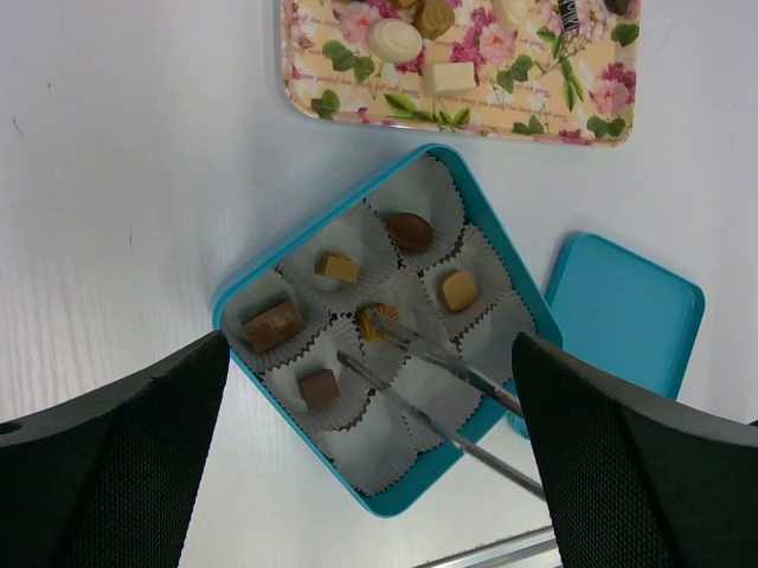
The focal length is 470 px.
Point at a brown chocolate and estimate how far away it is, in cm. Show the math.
Position in the image: (277, 324)
Endpoints: (250, 339), (299, 313)
Size in pixels = sqrt((299 - 250)^2 + (339 - 313)^2) = 55 px
Physical size ≈ 3.5 cm
Depth = focal length * physical size / size in pixels = 470 * 3.5 / 55 = 29.9 cm
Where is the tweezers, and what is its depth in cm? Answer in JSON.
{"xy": [396, 334], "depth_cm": 32.8}
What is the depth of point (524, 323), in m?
0.358
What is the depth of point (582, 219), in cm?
39.9
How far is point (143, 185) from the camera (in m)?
0.277
